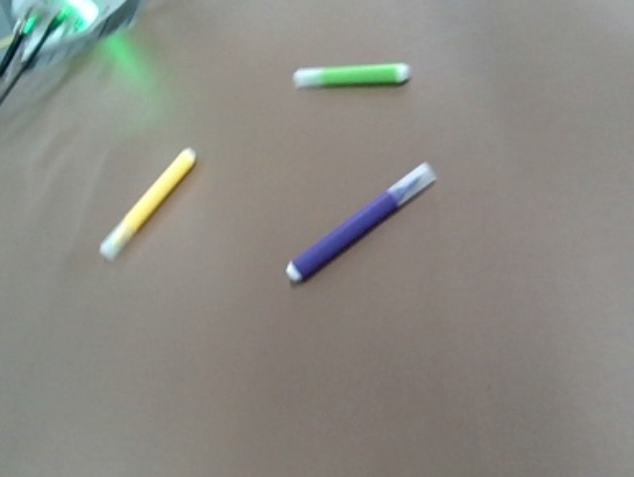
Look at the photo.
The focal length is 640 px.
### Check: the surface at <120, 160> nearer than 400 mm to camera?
No

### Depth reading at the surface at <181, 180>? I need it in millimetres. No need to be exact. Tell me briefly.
Maybe 657 mm.

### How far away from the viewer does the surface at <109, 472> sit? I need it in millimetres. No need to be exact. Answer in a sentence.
The camera is 449 mm from the surface at <109, 472>.

